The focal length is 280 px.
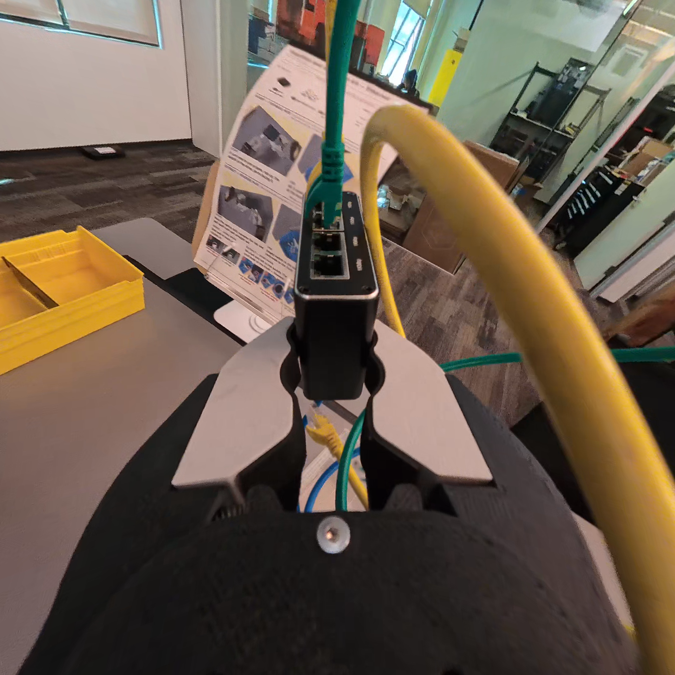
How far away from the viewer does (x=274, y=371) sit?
0.311 ft

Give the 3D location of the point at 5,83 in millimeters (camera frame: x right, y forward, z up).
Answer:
(-2212, 1885, 1690)

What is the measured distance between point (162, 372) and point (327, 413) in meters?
0.344

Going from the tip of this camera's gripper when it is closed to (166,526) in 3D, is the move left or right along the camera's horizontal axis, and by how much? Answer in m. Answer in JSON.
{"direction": "left", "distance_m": 0.032}

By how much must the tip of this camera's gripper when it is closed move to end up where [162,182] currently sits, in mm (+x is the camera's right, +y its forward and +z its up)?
(-1508, 2299, 1330)

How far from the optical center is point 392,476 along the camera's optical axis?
0.070m

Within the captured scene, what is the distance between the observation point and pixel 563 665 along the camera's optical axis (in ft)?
0.122

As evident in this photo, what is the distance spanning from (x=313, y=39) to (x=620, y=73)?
4495 millimetres

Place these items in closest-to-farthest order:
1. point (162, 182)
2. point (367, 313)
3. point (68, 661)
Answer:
point (68, 661) → point (367, 313) → point (162, 182)

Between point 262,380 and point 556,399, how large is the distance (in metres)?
0.076

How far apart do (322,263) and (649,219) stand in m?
4.606

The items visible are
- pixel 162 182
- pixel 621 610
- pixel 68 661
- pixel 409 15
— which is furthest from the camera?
pixel 409 15

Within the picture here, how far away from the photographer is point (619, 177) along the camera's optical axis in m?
3.458

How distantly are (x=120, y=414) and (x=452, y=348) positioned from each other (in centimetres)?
192.9

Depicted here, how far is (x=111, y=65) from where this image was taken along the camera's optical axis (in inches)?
89.56

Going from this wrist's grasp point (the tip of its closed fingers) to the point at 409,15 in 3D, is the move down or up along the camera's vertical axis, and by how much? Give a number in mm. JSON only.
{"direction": "up", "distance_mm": 5526}

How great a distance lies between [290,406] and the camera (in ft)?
0.266

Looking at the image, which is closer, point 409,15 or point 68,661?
point 68,661

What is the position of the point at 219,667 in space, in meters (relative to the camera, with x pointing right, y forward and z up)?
(-0.015, 0.037, -0.043)

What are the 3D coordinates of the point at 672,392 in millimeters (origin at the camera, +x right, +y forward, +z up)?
(727, 614, -119)

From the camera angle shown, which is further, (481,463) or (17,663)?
(17,663)

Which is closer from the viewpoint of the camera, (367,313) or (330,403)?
(367,313)

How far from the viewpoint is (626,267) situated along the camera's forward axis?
3.037 m

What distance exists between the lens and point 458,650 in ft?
0.126

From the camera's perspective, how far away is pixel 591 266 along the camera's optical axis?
3.526 metres

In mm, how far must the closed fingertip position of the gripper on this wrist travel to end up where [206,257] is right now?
536

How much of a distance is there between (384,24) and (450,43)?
1.189 meters
